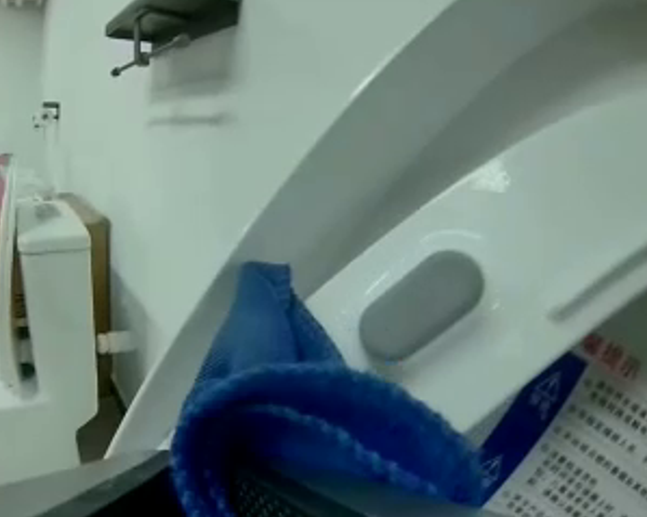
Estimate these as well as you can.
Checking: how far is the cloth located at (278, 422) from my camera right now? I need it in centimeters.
9 centimeters
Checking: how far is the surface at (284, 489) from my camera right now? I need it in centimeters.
7 centimeters
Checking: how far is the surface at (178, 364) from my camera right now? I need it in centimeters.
13 centimeters
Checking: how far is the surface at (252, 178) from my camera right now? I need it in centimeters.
38 centimeters
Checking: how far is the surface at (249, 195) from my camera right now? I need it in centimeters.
39 centimeters
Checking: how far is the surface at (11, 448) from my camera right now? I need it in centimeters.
41 centimeters
